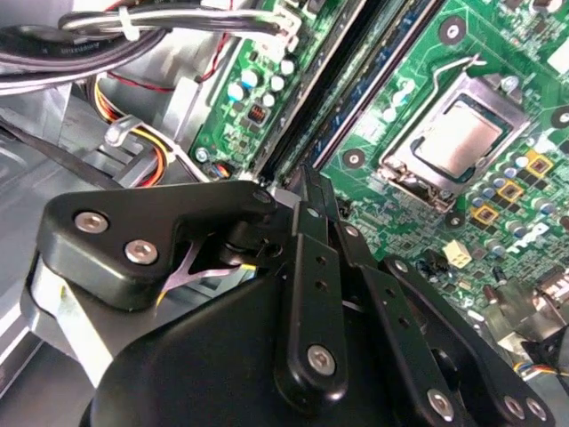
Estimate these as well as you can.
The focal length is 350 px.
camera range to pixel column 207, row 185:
11 cm.
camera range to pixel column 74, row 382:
18 cm.
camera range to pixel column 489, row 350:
10 cm.
